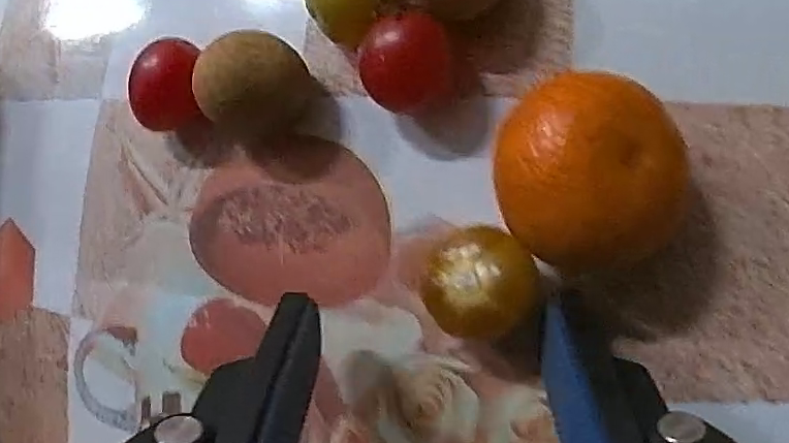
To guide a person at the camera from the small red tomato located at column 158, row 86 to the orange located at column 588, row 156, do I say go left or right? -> right
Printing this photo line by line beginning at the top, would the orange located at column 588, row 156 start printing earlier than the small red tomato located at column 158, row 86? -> no
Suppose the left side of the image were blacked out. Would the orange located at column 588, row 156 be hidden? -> no
